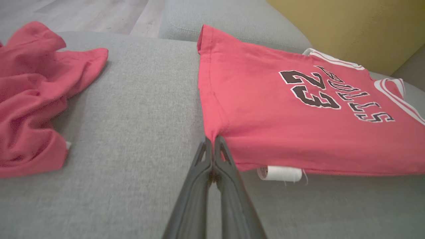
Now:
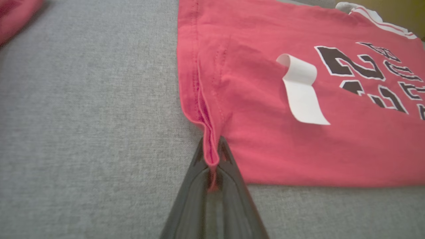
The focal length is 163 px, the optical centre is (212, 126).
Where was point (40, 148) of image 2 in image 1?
[116, 149]
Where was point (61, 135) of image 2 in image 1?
[127, 142]
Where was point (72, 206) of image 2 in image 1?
[135, 181]
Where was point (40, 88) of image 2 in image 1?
[112, 116]
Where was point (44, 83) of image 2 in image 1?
[114, 113]
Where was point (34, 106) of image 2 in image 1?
[109, 126]
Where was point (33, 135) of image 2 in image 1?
[110, 143]
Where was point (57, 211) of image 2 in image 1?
[127, 183]
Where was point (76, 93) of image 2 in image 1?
[134, 119]
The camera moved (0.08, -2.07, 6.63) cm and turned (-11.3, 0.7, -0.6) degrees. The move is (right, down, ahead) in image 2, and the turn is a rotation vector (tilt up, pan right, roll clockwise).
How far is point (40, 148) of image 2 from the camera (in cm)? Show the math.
Same point in image 1: (116, 149)
Lens distortion: too large to triangulate
Depth by eye ≈ 8.2 cm
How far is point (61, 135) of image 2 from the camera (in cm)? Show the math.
Same point in image 1: (127, 142)
Lens distortion: too large to triangulate
Depth by eye ≈ 8.7 cm
